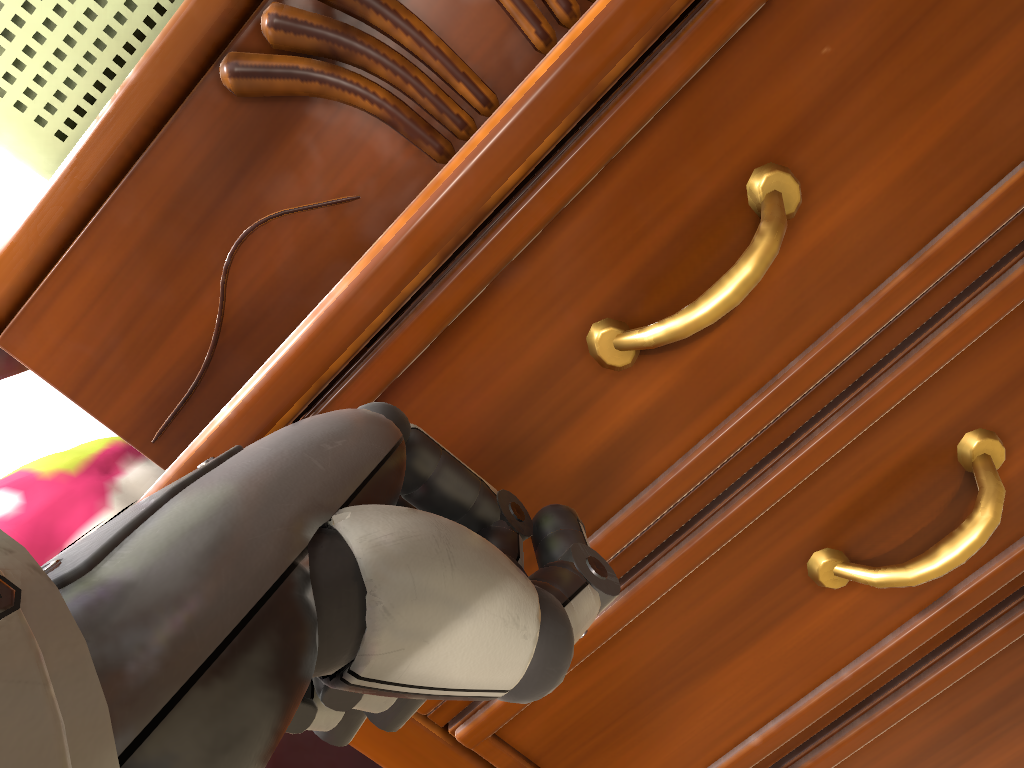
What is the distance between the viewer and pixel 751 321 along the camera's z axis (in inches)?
10.14

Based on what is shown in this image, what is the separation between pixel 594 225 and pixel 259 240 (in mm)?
182

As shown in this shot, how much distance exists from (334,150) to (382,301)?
110mm

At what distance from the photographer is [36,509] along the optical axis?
45.5 cm

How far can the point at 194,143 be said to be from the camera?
29.1 cm

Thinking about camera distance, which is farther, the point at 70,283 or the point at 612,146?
the point at 70,283

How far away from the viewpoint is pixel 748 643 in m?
0.31

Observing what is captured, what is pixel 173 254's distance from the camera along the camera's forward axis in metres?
0.31

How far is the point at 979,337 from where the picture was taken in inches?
10.40

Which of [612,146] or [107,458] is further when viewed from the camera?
[107,458]

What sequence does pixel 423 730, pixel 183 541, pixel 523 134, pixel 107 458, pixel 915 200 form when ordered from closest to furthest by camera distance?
pixel 183 541 < pixel 523 134 < pixel 915 200 < pixel 423 730 < pixel 107 458

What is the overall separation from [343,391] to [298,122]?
0.473ft

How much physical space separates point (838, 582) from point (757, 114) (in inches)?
9.10

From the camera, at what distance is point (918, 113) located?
235 mm

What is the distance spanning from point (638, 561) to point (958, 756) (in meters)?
0.24

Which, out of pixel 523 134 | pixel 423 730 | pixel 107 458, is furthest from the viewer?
pixel 107 458

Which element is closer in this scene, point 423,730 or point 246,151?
point 246,151

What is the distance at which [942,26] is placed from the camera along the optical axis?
0.740ft

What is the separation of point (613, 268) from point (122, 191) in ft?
0.84

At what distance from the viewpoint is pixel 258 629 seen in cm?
5.9

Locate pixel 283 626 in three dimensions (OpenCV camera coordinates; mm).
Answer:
(-25, 26, 62)

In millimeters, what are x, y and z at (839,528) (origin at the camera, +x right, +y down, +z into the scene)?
(167, 74, 291)

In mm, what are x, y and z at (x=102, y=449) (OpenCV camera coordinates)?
(-375, 60, 523)
